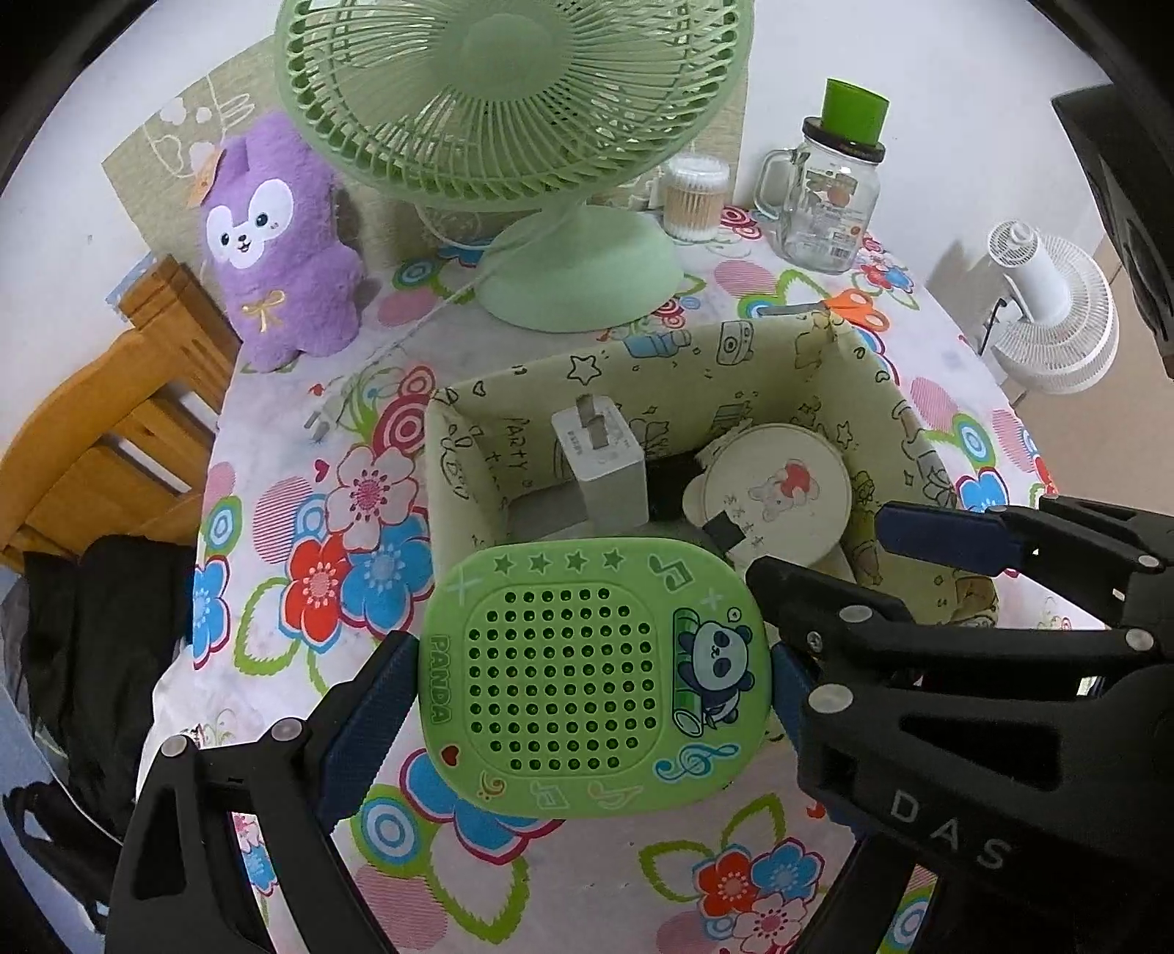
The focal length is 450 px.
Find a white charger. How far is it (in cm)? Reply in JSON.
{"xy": [605, 455], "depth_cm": 16.6}
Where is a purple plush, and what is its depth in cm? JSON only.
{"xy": [287, 276], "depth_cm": 24.9}
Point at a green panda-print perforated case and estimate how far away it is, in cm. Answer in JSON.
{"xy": [593, 677], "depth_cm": 10.5}
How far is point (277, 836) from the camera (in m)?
0.042
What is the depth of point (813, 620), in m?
0.087
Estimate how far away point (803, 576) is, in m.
0.101
